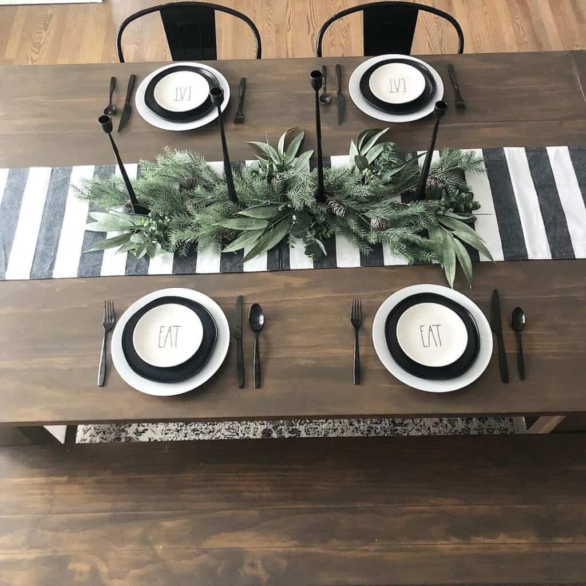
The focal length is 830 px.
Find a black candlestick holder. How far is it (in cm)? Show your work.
Pixel: (316, 88)
Endpoints: (315, 69), (321, 202)
Apparent size = sqrt((321 - 315)^2 + (202 - 69)^2) = 133 px
True size ≈ 29.9 cm
Distance = focal length * true size / apparent size = 830 * 29.9 / 133 = 186.6 cm
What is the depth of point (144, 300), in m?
1.902
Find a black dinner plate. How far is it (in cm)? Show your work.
Pixel: (183, 367)
Endpoints: (126, 361), (217, 327)
Apparent size = sqrt((217 - 126)^2 + (361 - 327)^2) = 97 px
True size ≈ 21.3 cm
Distance = focal length * true size / apparent size = 830 * 21.3 / 97 = 182.3 cm
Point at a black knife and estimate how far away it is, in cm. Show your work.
Pixel: (498, 335)
Endpoints: (493, 291), (506, 381)
Apparent size = sqrt((506 - 493)^2 + (381 - 291)^2) = 91 px
True size ≈ 20.4 cm
Distance = focal length * true size / apparent size = 830 * 20.4 / 91 = 186.1 cm
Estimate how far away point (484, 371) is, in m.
1.815
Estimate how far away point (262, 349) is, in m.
1.863
